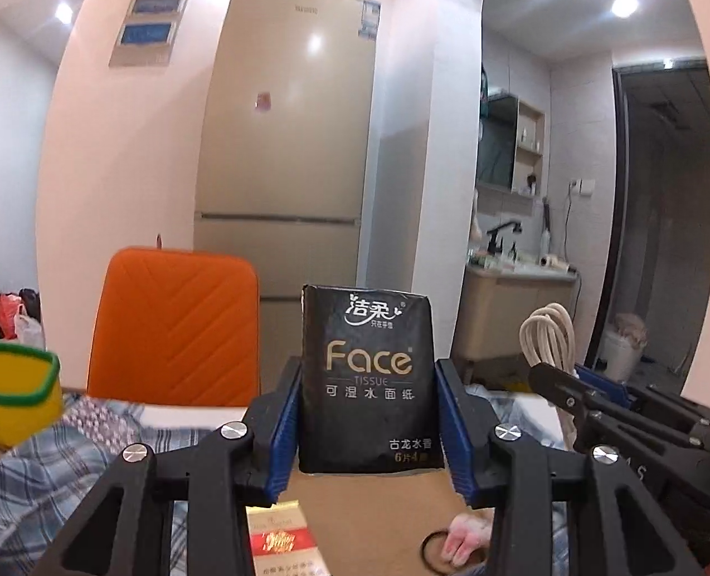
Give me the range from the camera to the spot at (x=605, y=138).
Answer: approximately 1.494 m
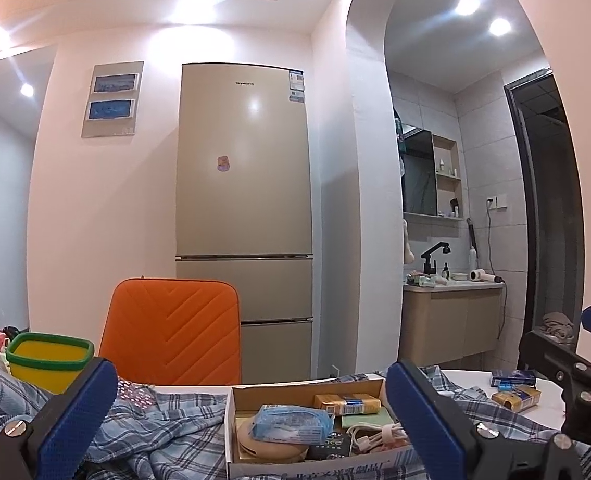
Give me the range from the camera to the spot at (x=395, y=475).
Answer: approximately 0.255 m
